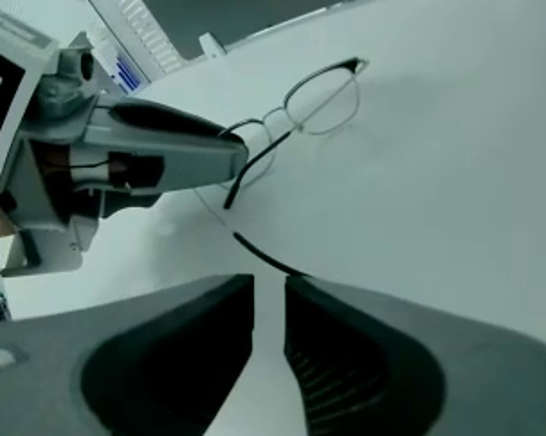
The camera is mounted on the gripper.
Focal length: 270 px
(1) Which is further into the scene, the surface at (492, 31) or the surface at (92, 298)?
Solution: the surface at (92, 298)
(2) Where along the depth axis is the lenses at (319, 98), counting from the camera? Answer in cm. A rough figure will do.
Solution: 24 centimetres
(3) The surface at (424, 69) vs the surface at (473, 181): is the first one farther from the camera? (Y/N)
Solution: Y
